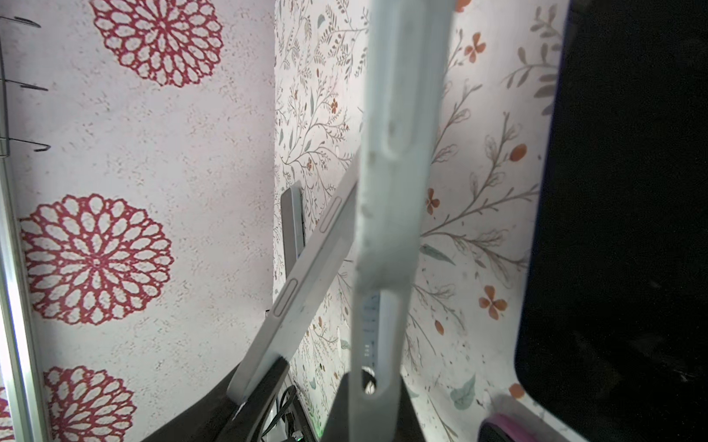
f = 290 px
- If I'm looking through this camera, how far away is the spot at pixel (452, 227), in inches? Format: JSON
- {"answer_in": 6.1}
- If I'm looking through this camera, how far away is the spot at pixel (621, 195), in inches? Format: JSON
- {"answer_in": 3.3}
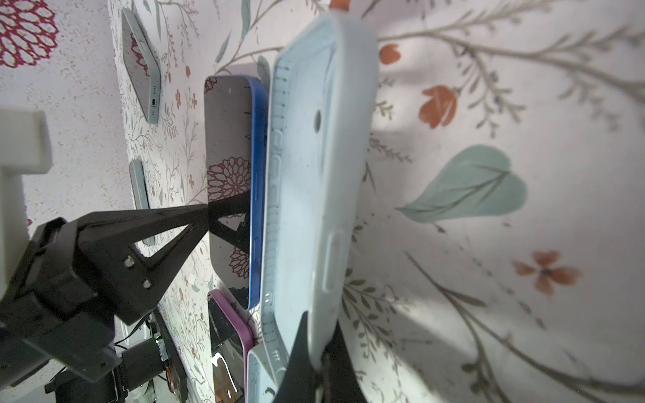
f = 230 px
- If I'm looking through this camera, how far away is the spot at pixel (56, 187), in inches? Format: JSON
- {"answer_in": 19.7}
- If I'm looking through this camera, how far away is the spot at pixel (81, 220), in inches? Format: JSON
- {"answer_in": 5.2}
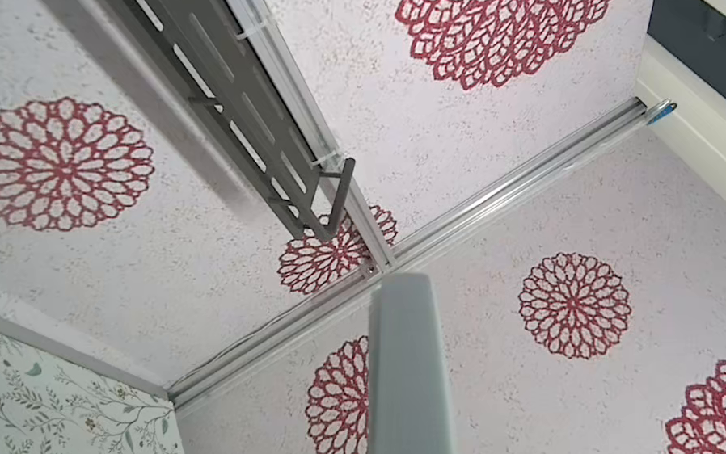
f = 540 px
- If I'm looking through this camera, how far away is the spot at pixel (196, 144), in inches? Format: JSON
- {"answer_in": 25.2}
- If I'm looking through this camera, how far away is the spot at pixel (198, 417), in inches? Format: JSON
- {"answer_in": 37.4}
